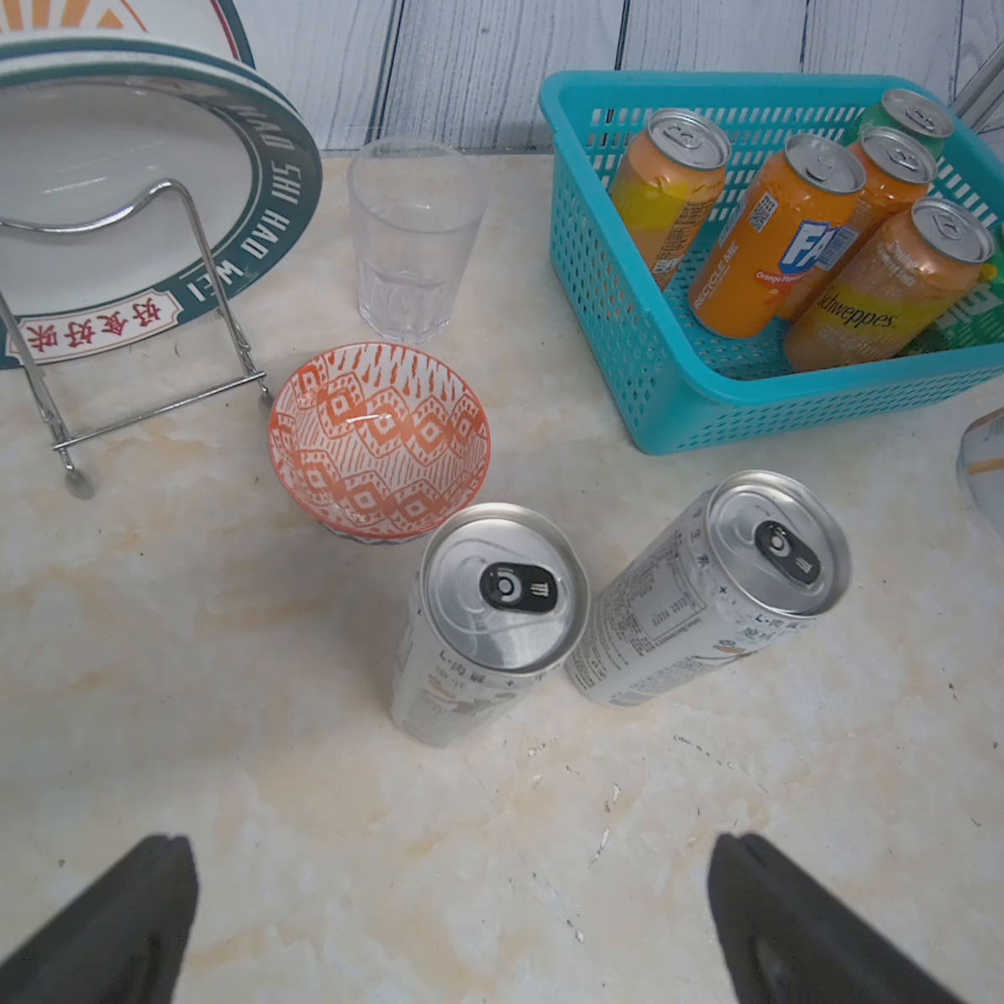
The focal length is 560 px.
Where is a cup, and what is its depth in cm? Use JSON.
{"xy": [408, 245], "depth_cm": 31.6}
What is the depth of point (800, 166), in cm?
34.1
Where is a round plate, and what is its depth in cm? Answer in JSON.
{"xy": [34, 130], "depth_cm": 18.3}
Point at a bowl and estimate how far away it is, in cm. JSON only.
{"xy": [380, 427], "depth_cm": 33.9}
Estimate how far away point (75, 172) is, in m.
0.205
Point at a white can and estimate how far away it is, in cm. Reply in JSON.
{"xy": [743, 573], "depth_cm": 18.8}
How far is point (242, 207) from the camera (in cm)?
26.4
